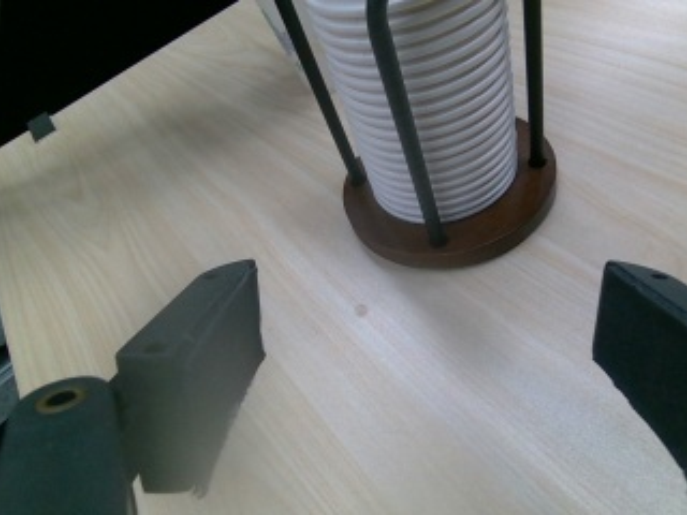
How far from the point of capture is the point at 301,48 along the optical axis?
0.635 ft

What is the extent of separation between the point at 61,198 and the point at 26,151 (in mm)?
112

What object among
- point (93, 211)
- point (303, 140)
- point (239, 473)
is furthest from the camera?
point (93, 211)

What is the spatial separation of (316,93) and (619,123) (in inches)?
6.12

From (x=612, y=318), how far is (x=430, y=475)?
0.100m

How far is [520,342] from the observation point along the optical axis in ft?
0.580

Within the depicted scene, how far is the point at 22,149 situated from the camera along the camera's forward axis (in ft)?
1.452

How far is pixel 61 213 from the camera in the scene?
1.149ft

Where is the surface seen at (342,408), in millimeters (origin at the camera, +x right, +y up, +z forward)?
(0, -60, 186)

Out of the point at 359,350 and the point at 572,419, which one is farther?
the point at 359,350

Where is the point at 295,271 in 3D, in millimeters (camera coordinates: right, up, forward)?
(-24, -7, 240)

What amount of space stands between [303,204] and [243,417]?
0.396ft

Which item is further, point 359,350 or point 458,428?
point 359,350

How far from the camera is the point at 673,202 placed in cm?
19.1

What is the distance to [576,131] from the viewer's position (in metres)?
0.234

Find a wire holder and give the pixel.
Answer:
[451, 219]

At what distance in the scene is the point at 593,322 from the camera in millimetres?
171

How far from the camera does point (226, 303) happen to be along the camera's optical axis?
8.4 cm
